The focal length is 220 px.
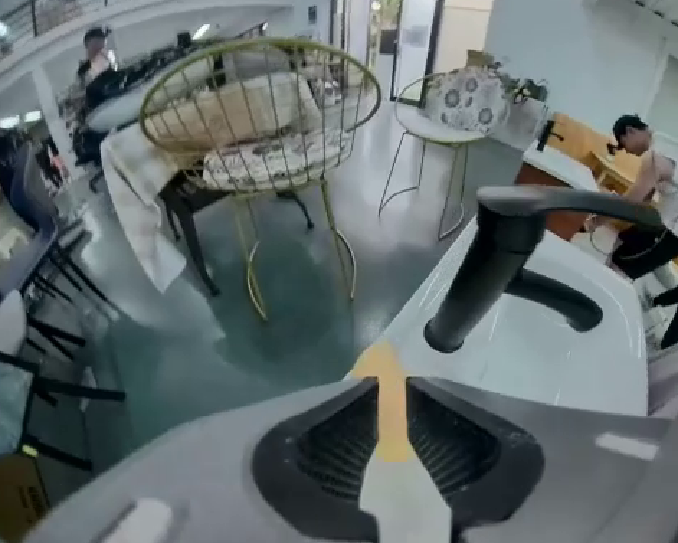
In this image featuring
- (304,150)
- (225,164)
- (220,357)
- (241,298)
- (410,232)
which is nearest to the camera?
(225,164)

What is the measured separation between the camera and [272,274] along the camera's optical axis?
90.2cm

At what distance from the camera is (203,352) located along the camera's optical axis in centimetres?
70.6

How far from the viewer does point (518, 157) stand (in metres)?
1.814

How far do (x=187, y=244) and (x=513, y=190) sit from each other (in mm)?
899

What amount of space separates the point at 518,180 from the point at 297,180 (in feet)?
3.141

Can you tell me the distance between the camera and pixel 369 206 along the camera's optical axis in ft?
3.879

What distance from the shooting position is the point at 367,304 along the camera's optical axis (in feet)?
2.564

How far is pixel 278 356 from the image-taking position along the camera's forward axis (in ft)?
2.252

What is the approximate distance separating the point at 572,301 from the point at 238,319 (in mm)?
880

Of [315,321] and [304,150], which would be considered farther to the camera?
[315,321]

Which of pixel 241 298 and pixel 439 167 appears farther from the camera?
pixel 439 167

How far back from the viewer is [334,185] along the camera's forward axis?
4.442ft

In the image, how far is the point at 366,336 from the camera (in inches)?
27.72

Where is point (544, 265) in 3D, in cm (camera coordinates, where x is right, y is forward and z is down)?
(34.7, 26.7, -1.1)

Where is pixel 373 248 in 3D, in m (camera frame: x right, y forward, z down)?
(0.154, 0.967, -0.105)

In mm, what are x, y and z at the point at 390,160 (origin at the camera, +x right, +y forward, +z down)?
(389, 1602, -901)

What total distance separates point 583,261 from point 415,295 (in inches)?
15.07

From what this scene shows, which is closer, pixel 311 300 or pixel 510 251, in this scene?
pixel 510 251

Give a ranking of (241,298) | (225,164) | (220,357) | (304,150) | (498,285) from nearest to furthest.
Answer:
(498,285) < (225,164) < (304,150) < (220,357) < (241,298)

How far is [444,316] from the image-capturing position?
18.0 centimetres

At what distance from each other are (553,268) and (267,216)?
1.209 m

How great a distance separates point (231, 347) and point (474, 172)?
6.510 feet
